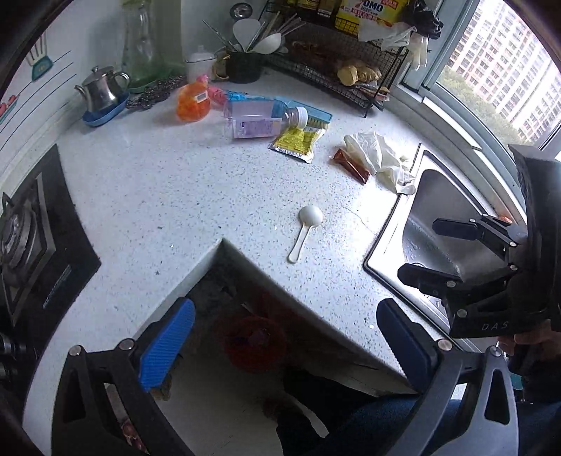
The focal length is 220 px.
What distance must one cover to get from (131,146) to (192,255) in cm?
24.3

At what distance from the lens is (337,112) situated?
401 millimetres

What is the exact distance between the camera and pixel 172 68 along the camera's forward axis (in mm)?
365

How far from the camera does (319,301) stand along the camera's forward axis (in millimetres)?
229

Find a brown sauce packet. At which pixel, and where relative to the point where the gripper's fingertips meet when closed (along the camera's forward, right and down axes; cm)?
(352, 165), offset (18.6, 11.0, -14.7)

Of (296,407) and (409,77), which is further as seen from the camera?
(296,407)

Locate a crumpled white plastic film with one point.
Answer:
(379, 158)

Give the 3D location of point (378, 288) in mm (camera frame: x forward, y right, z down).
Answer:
(246, 119, 66)

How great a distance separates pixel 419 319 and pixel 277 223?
23.3cm

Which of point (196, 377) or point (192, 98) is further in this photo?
point (196, 377)

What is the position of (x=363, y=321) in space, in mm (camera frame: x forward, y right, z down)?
(225, 93, 100)

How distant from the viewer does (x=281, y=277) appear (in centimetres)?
23.3

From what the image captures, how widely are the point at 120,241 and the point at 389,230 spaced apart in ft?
1.198

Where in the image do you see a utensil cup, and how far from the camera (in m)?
[244, 63], 0.350 m

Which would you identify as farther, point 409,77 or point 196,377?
point 196,377

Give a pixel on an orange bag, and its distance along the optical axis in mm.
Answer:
(193, 102), 282 mm

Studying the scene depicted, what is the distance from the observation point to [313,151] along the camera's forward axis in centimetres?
32.7

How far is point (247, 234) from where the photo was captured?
0.248 meters

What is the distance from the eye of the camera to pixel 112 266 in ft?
0.649

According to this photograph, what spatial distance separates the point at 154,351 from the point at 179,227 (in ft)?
0.639

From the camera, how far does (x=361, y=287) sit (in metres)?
0.243

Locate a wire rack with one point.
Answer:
(337, 70)

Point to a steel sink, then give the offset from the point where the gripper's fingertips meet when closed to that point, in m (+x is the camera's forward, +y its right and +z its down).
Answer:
(438, 196), offset (0.307, 0.395, -0.134)
